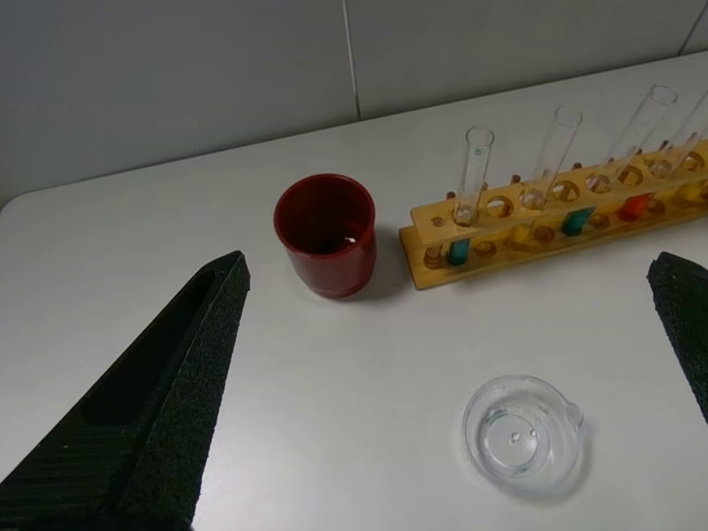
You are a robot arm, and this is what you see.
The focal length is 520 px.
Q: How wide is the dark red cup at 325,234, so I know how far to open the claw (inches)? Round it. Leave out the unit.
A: 3
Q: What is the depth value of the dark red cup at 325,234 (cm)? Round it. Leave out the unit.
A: 50
